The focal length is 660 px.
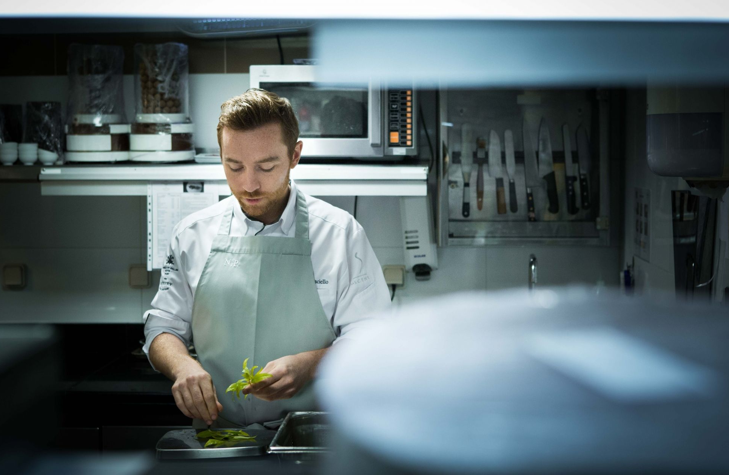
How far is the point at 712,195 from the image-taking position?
0.81 metres

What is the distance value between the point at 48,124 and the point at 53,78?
15.0 inches

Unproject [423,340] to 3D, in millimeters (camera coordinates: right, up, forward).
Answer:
(21, -37, 233)

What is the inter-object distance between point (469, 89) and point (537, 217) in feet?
1.68

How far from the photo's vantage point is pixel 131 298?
2445mm

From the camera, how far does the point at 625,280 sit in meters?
2.26

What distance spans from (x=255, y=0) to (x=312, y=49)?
5.69 ft

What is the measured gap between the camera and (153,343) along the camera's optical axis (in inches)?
51.6

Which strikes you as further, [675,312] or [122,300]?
[122,300]

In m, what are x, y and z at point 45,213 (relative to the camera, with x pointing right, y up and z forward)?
(-1.19, 0.09, 2.45)

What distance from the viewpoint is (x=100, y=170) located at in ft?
6.52

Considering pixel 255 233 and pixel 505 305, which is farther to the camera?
pixel 255 233

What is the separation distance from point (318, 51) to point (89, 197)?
7.14 feet

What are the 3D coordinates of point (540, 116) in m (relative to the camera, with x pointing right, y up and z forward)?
(0.62, 0.43, 2.32)

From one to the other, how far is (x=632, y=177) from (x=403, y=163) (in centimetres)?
84

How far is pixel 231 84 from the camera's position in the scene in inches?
94.6

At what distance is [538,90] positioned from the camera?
229 centimetres

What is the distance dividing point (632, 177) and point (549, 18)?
2194 mm

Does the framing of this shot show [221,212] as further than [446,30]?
Yes

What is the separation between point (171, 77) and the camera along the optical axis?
2.11 m

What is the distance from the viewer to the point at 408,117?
1.96 m

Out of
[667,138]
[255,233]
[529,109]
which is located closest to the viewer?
[667,138]

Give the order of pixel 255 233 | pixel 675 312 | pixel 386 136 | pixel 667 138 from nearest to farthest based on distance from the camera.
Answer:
pixel 675 312, pixel 667 138, pixel 255 233, pixel 386 136
